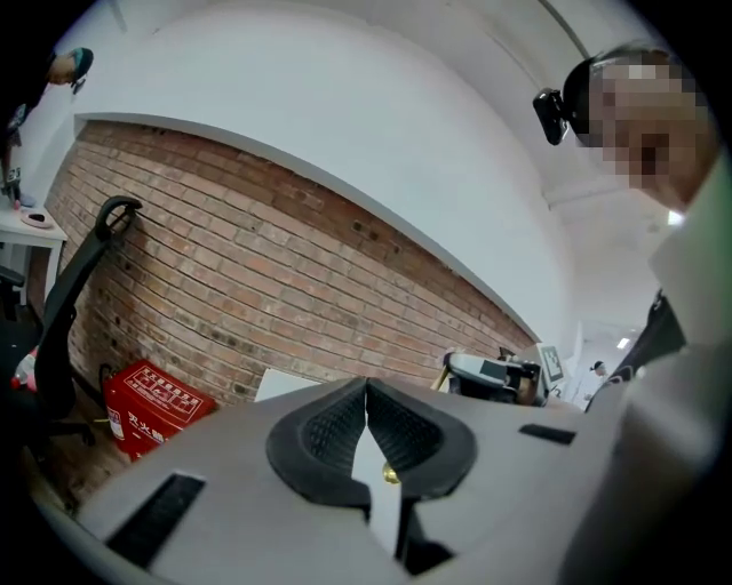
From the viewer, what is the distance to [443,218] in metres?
0.637

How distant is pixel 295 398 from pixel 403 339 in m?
0.742

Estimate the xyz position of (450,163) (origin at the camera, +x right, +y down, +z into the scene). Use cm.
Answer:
(38.9, -59.4, 64.3)

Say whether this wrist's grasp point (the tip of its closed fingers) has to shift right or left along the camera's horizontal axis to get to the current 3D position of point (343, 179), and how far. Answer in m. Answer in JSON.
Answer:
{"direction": "left", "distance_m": 0.078}

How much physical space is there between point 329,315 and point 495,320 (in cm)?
112.8

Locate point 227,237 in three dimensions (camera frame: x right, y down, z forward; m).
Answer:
(-0.491, -0.196, 0.502)

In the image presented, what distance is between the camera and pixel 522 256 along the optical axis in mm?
893

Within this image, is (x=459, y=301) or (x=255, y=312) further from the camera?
(x=459, y=301)

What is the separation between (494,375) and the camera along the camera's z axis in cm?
17.3

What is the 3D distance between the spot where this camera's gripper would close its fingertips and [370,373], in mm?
677

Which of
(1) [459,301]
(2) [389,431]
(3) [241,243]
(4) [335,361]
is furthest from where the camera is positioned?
(1) [459,301]

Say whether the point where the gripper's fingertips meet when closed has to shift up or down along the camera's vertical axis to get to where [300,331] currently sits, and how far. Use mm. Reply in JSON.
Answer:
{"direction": "down", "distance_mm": 94}

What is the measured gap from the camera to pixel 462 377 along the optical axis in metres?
0.196

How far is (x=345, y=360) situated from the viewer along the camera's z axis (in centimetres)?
67.5

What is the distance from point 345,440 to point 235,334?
63.6cm

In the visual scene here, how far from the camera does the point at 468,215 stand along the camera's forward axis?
2.263ft

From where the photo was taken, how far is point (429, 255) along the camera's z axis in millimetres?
795

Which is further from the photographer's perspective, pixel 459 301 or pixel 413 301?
pixel 459 301

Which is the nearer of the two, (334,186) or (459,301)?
(334,186)

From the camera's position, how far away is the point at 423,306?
2.618ft

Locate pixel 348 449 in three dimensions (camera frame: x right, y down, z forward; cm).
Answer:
(-1.1, 9.7, 8.4)

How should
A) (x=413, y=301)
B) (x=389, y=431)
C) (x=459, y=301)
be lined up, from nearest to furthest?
(x=389, y=431) → (x=413, y=301) → (x=459, y=301)

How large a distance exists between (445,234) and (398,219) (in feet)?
0.694

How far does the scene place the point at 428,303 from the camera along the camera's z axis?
0.807 metres

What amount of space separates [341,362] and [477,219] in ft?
2.957

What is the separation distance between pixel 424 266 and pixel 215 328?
2.959 ft

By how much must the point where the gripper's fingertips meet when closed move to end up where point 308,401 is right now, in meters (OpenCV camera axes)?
(-0.035, -0.002, -0.039)
